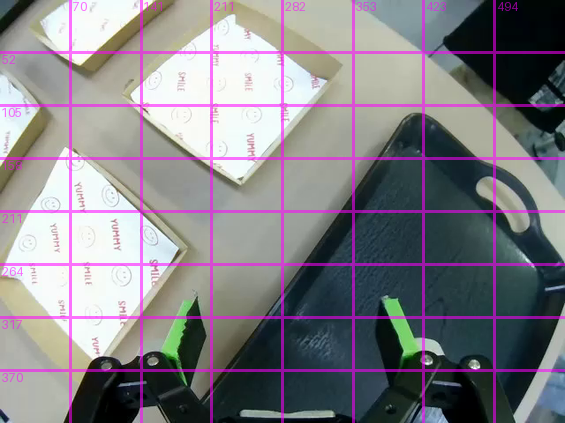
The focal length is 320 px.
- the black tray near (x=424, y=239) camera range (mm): 268
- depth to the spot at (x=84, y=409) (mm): 63
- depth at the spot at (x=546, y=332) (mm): 254
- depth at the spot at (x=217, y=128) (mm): 264
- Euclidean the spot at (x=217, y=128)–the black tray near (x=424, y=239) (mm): 207
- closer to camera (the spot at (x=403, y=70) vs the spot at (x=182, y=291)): spot at (x=182, y=291)
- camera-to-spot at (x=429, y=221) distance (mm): 271
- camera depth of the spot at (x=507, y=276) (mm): 275
